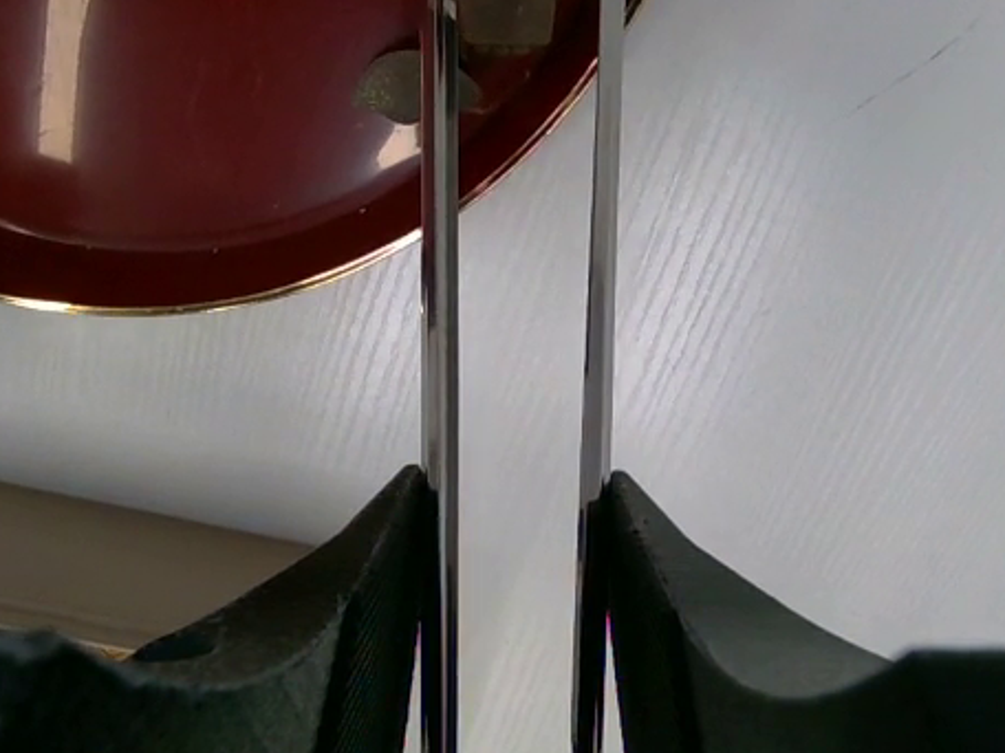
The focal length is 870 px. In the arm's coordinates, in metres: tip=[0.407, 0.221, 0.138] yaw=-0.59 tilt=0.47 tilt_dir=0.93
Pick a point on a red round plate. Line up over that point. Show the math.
Red round plate: at (98, 56)
Spot straight below the gripper: (511, 278)
Error right in the image ~ -0.109 m
Error up in the image ~ 0.063 m
Image right, in the arm's axes = (cos(yaw), sin(yaw)) = (cos(-0.59), sin(-0.59)) = (0.831, -0.556)
Image up, in the arm's axes = (-sin(yaw), cos(yaw)) = (0.556, 0.831)
Move = error right * image right + error up * image up = -0.109 * (0.831, -0.556) + 0.063 * (0.556, 0.831) = (-0.056, 0.113) m
Target = tip + move = (0.407, 0.221) + (-0.056, 0.113) = (0.351, 0.334) m
Length of the move = sqrt((-0.056)**2 + 0.113**2) = 0.126 m
Already lined up (within 0.02 m)? 0.126 >= 0.02, so no
